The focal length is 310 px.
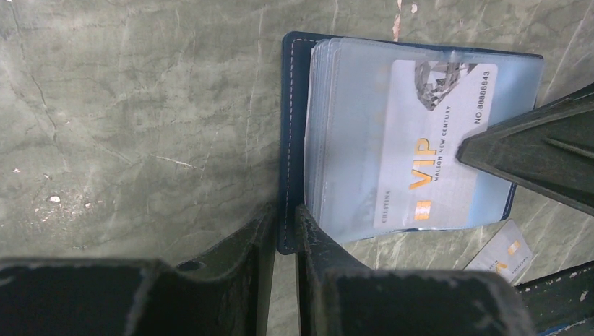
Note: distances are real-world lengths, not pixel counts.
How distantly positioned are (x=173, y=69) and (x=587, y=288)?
0.403 meters

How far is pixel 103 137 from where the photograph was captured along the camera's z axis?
0.118 metres

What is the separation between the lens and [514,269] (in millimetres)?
241

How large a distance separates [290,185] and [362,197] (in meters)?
0.036

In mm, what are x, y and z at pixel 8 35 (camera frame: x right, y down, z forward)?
(-93, -43, 101)

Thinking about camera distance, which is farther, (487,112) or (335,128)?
(487,112)

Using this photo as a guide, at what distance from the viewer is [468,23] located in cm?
16.2

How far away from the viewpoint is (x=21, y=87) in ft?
0.346

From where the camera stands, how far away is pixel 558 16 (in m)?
0.183

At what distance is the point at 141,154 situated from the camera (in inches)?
4.91

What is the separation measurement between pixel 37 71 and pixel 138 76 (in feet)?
0.102

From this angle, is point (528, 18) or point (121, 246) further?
point (528, 18)

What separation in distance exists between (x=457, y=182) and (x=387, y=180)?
0.044m

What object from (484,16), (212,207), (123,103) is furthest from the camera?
(484,16)

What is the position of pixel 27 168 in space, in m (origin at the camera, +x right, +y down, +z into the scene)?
(-0.098, 0.000, 0.113)

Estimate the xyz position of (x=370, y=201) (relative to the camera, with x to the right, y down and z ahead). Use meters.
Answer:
(0.036, 0.016, 0.154)

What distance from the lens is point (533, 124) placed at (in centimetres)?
14.2

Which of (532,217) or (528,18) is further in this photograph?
(532,217)

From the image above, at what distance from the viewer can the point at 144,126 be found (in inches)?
4.81

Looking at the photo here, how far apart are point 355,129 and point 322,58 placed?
34mm

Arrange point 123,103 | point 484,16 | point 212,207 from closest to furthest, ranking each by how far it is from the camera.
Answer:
point 123,103 → point 212,207 → point 484,16

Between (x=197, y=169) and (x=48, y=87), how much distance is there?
5.8cm

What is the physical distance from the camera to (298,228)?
0.379 ft
